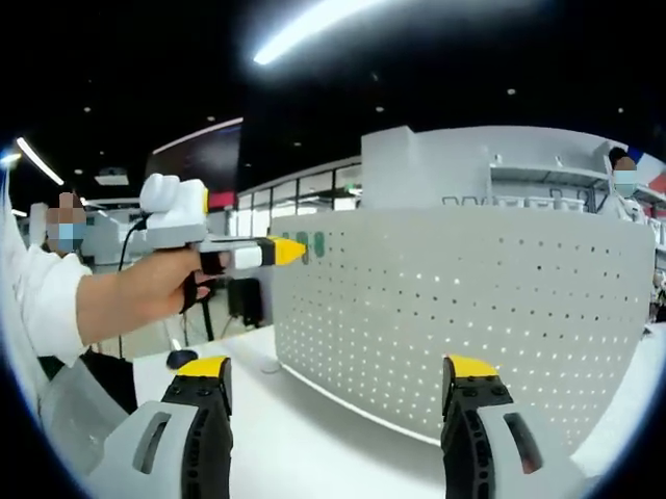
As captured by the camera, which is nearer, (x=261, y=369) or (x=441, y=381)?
(x=441, y=381)

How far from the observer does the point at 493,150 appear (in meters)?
1.912

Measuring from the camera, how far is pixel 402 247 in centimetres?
28.1

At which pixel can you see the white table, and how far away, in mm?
(312, 437), 279 mm

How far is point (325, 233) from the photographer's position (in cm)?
37.2

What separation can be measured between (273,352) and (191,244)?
0.485m

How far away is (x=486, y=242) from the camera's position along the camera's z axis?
20.7 cm

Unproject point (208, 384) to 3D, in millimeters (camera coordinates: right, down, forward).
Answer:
(-56, 55, 72)

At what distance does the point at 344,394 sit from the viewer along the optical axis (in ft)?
1.204

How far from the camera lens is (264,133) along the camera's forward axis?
289.7cm

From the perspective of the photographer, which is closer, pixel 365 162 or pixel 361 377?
pixel 361 377

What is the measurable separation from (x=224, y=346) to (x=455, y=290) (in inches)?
24.69

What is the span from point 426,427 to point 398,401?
0.235 ft

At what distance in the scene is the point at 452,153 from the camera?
2278mm

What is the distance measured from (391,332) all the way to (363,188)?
2838 millimetres

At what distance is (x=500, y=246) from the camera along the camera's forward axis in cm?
19.7

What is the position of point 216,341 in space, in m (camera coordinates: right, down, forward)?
(-0.380, 0.268, 0.591)
